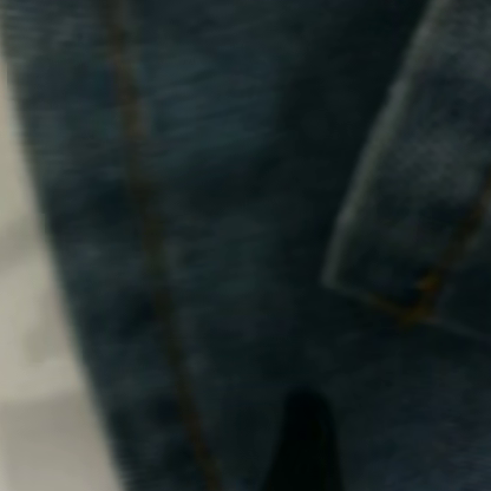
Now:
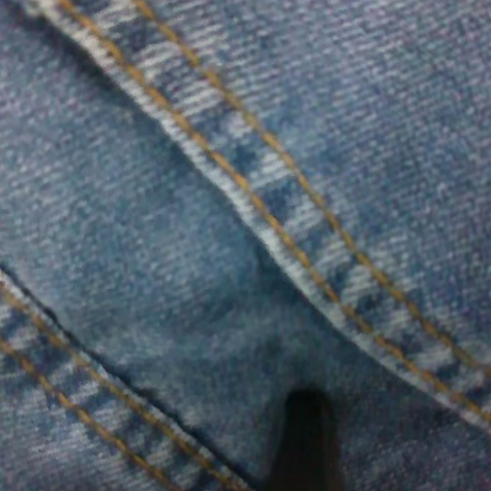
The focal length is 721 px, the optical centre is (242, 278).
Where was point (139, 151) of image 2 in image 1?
out of view
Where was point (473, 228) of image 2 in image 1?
out of view
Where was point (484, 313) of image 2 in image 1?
out of view
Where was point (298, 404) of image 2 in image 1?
on the gripper
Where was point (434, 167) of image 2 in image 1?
out of view
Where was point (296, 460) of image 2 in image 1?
on the gripper
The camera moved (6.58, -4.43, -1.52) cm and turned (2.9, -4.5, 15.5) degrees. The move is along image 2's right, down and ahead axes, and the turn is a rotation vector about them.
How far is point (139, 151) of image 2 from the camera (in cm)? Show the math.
Match in image 1: out of view, so can't triangulate
Depth by eye ≈ 12.3 cm
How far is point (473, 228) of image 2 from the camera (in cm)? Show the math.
Match in image 1: out of view, so can't triangulate
Depth by eye ≈ 11.7 cm
